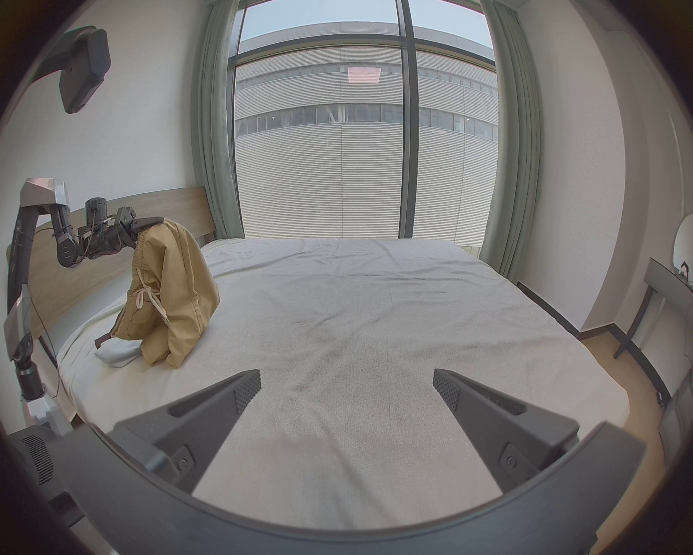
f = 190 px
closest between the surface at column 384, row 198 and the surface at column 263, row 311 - the surface at column 263, row 311
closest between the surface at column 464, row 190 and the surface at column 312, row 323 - the surface at column 312, row 323
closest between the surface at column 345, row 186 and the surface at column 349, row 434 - the surface at column 349, row 434
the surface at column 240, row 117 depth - 114.0 centimetres
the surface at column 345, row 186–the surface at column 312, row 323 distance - 122.4 centimetres
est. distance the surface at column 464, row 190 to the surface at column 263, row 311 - 156.9 centimetres
